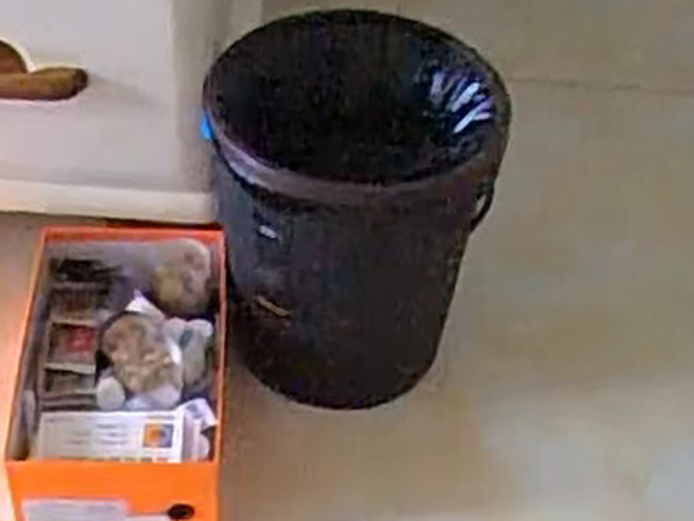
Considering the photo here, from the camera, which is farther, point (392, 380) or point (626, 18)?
point (626, 18)

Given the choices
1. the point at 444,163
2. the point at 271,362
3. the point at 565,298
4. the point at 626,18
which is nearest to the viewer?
the point at 444,163

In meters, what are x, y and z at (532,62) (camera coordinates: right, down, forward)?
(0.246, -0.264, 1.607)

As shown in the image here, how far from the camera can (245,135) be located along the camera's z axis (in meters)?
1.031

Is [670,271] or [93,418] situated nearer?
[93,418]

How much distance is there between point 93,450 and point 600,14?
96.2 cm

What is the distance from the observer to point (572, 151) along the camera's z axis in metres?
1.548

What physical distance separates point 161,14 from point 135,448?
1.225 feet

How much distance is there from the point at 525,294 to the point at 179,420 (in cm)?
50.9

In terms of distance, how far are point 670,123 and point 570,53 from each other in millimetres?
162

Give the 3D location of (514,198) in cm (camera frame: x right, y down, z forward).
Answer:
(20.7, -7.7, 149.1)

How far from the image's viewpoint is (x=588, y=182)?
1519mm

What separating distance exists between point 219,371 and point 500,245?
447mm

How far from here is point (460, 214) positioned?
1043 mm

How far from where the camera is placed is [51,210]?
1183mm

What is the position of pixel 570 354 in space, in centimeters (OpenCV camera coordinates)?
(24.5, 10.3, 132.4)

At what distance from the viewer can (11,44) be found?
3.433 feet

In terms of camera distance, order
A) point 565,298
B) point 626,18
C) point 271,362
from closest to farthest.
point 271,362 < point 565,298 < point 626,18

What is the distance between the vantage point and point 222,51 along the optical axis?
1050 millimetres

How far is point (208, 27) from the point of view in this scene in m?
1.037

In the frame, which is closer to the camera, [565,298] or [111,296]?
[111,296]

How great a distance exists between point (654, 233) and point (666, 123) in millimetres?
172

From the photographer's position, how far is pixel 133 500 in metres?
1.012
